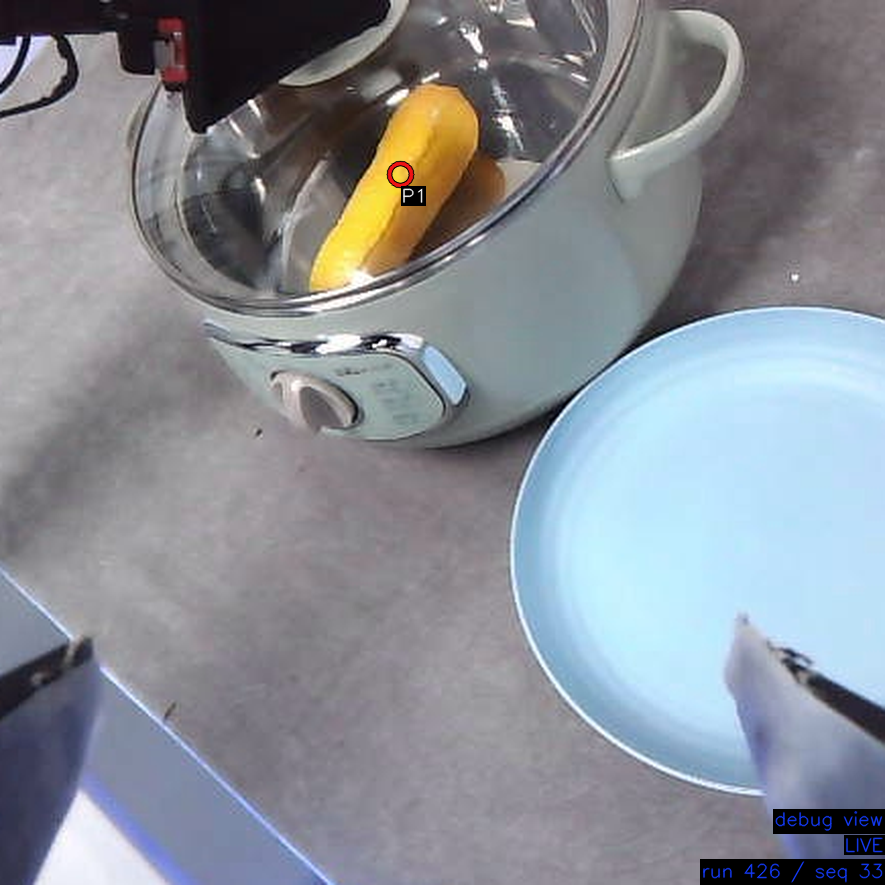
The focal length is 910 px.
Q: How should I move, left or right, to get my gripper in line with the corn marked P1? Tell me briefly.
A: I'm going with left.
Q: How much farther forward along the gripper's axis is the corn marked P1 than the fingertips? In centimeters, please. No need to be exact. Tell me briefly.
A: Close to 34 cm.
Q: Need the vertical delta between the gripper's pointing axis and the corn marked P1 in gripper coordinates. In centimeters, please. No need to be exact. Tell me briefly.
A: Just 5 cm up.
